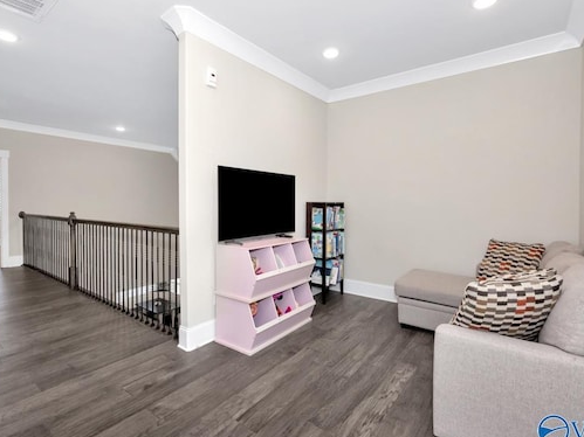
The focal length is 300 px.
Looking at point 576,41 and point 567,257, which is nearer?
point 567,257

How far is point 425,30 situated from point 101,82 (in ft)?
11.8

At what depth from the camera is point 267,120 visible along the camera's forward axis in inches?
123

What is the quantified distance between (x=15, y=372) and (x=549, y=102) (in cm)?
477

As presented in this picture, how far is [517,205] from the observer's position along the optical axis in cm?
295

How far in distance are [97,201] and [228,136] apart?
203 inches

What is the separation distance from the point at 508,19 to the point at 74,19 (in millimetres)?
3455

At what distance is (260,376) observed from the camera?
2112mm

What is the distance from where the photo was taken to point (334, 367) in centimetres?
225

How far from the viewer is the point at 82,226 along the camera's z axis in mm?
4245

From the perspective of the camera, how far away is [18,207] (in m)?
5.32

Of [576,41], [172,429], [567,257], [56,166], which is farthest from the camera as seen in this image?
[56,166]

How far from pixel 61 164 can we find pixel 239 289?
18.2 ft

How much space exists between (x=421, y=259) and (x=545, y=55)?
2224 mm

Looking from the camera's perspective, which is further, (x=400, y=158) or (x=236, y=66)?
(x=400, y=158)

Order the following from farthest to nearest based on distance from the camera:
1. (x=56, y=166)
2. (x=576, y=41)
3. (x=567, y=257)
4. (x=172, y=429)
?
(x=56, y=166)
(x=576, y=41)
(x=567, y=257)
(x=172, y=429)

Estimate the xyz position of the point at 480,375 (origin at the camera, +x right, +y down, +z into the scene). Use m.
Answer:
(0.84, 0.70, 1.41)

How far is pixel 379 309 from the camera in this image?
3427mm

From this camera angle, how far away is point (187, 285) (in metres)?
2.42

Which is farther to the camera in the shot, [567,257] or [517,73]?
[517,73]

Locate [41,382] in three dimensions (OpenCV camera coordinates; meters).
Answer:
(-1.63, 1.06, 1.97)

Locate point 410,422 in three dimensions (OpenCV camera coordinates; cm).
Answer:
(64, 111, 171)

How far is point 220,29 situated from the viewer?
2.49m
